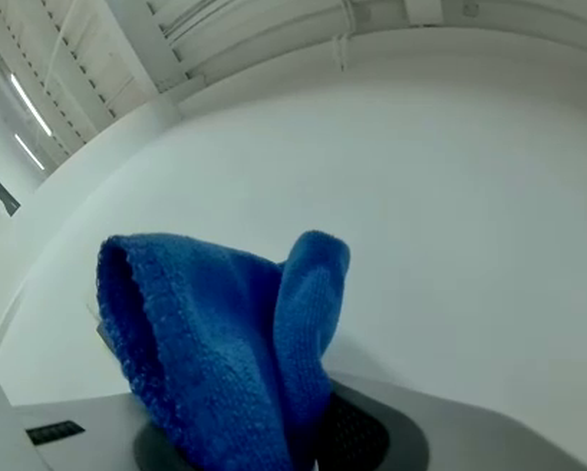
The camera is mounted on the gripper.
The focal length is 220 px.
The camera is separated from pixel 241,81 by one thousand seventy-one millimetres.
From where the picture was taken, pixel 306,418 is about sixty-six millimetres away.
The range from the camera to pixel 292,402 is sixty-seven millimetres.
